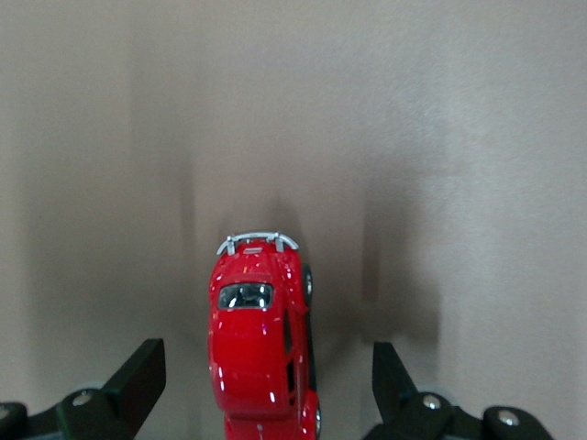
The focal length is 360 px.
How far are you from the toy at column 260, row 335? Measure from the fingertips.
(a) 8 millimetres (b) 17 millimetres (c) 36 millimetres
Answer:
(c)
